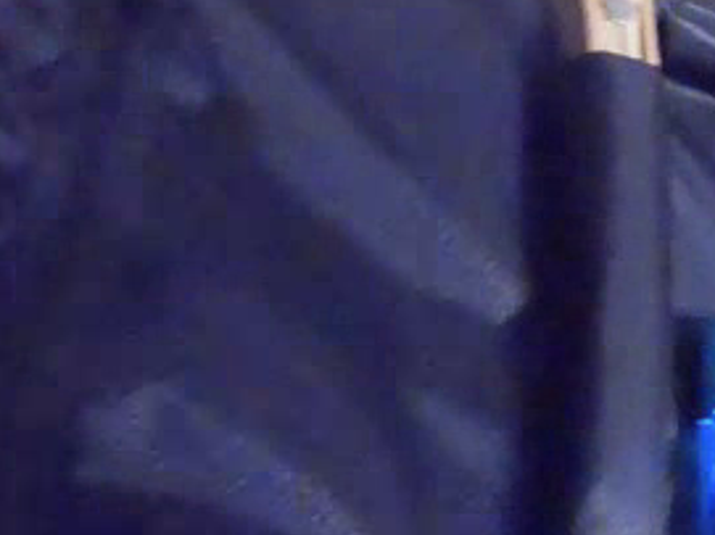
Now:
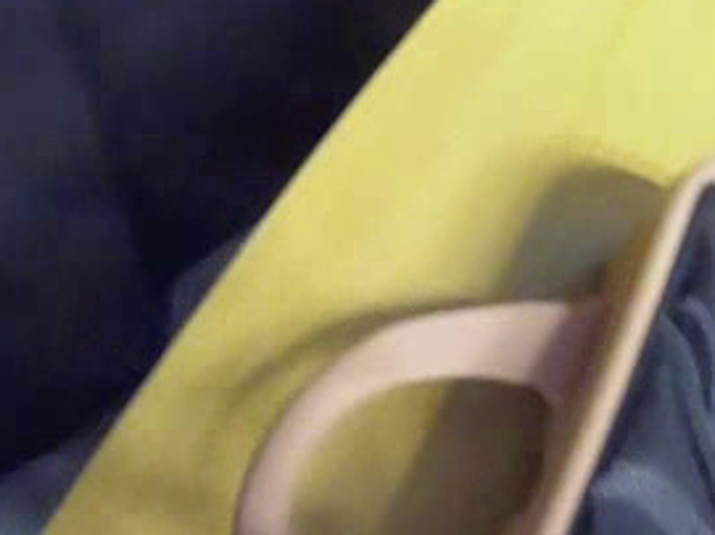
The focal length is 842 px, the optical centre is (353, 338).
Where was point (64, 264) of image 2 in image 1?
out of view
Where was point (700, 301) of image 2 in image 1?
out of view
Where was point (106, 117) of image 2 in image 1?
out of view
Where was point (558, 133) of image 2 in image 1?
out of view
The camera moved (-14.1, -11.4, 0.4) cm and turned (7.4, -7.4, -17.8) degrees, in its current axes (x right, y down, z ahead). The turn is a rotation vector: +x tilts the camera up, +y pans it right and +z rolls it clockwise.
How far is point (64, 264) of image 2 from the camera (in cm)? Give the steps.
In image 1: out of view, so can't triangulate
Depth ~ 57.2 cm
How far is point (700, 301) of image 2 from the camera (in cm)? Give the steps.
In image 1: out of view, so can't triangulate
Depth ~ 22.4 cm
